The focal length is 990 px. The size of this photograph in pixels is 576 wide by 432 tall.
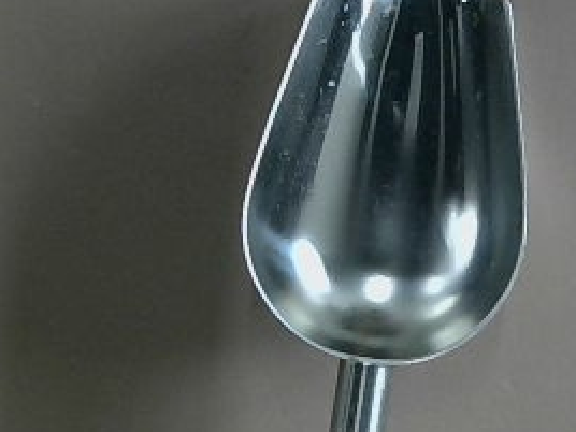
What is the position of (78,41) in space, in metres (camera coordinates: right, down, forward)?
(-0.081, -0.068, 0.394)

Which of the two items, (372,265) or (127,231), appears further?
(127,231)

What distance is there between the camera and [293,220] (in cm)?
35.2

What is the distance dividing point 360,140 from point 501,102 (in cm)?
5.3

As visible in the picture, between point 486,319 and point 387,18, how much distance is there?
116mm

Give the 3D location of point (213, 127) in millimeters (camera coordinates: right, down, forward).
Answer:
(-28, -34, 391)

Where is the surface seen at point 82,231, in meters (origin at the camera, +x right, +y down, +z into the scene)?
(-0.079, 0.006, 0.399)

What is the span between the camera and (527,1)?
1.228 ft

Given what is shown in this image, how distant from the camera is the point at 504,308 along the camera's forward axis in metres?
0.38

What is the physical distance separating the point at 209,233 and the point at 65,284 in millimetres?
60

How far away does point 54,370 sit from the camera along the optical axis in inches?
15.86

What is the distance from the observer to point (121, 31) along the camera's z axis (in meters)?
0.39

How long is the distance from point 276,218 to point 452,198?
6.3 centimetres

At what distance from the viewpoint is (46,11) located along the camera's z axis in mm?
395

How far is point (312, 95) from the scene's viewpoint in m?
0.35

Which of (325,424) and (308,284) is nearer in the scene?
(308,284)

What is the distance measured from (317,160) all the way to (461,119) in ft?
0.18

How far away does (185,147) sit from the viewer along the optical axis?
39.2cm

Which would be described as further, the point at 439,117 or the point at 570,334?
the point at 570,334

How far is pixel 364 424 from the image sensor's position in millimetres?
341

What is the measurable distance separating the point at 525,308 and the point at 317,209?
0.10 meters
